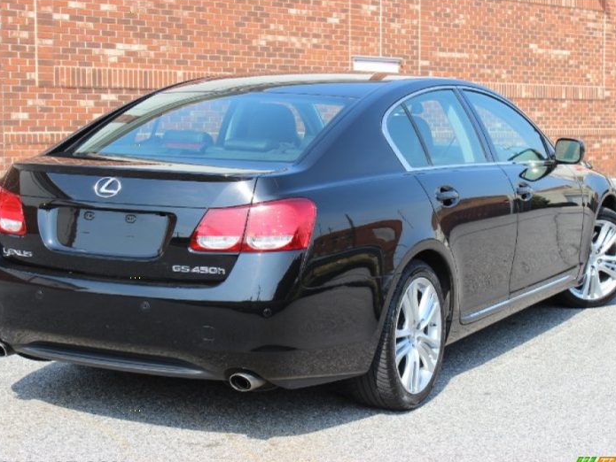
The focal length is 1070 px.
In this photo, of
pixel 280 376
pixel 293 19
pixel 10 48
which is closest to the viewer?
pixel 280 376

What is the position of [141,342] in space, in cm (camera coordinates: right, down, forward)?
(-67, 45, 428)

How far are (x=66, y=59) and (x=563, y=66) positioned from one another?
10714 mm

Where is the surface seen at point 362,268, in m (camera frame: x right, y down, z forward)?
(0.23, 0.16, 4.50)

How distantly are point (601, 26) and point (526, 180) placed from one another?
16.6 m

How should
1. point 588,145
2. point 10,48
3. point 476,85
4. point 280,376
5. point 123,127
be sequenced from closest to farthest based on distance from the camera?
point 280,376
point 123,127
point 476,85
point 10,48
point 588,145

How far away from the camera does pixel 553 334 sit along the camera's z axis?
21.7 feet

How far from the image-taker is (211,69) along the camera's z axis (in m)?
15.7

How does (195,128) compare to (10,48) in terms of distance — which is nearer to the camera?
(195,128)

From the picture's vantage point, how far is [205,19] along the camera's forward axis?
609 inches

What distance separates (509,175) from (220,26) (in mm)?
10302

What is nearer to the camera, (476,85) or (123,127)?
(123,127)

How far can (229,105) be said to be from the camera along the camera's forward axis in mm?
5255

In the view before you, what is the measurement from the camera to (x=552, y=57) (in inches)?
816

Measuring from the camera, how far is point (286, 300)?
418cm

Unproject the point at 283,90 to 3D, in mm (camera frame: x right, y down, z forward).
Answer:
(-123, -697, 5325)

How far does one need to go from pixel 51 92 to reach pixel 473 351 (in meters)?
9.39

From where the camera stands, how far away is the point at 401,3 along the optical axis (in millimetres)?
18023

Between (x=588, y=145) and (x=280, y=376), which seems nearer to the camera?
(x=280, y=376)

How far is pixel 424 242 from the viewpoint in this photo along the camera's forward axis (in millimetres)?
4918

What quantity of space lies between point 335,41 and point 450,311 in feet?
40.1

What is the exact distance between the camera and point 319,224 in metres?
4.30

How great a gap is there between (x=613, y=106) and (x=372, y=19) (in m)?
7.00
